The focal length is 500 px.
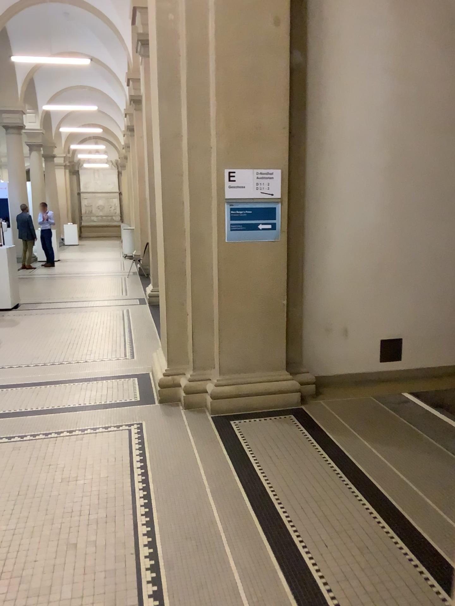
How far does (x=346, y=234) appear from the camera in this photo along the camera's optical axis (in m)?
4.21

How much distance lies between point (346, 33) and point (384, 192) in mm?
1267

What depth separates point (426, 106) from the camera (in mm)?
4168

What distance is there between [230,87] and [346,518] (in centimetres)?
284

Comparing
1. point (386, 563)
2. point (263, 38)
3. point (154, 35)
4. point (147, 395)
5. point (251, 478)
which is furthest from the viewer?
point (147, 395)

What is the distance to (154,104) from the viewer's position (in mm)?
3840

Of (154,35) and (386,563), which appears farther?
(154,35)

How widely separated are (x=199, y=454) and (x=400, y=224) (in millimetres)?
2572

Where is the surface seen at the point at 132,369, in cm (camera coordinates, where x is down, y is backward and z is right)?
(65, -480, -91)

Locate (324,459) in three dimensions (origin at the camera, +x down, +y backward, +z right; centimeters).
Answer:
(97, -310, 59)

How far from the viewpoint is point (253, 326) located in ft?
12.7

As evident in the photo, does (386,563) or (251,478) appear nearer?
(386,563)

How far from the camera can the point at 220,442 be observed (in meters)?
3.33

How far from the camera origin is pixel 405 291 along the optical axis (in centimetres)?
441

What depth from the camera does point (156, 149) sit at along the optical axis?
12.8ft

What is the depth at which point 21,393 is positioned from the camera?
14.0ft

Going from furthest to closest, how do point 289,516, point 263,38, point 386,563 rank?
point 263,38, point 289,516, point 386,563

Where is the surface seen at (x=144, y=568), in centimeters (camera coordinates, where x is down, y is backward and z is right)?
(115, -218, -36)

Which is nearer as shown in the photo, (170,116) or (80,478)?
(80,478)

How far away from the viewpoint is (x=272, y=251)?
3.77 meters

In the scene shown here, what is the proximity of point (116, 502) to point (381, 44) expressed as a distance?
3826 millimetres

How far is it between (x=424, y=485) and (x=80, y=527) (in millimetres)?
1833

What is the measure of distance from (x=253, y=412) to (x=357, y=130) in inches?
94.3
